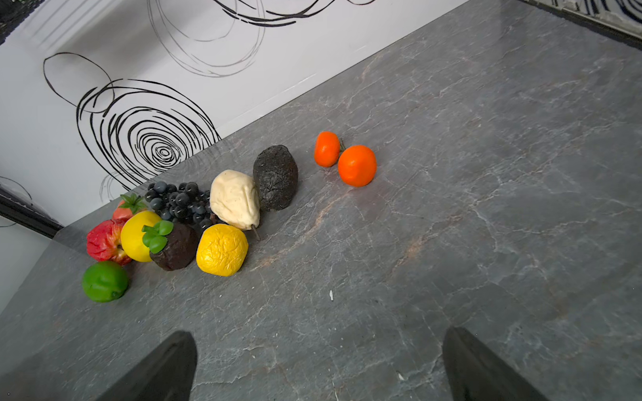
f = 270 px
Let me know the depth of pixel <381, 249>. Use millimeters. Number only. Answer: 254
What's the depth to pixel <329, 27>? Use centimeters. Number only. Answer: 47.4
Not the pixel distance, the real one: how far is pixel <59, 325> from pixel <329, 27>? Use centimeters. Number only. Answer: 66.4
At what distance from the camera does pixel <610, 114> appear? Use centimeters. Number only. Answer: 22.6
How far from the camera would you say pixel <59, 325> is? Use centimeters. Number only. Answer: 44.2
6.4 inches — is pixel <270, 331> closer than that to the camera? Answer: No.
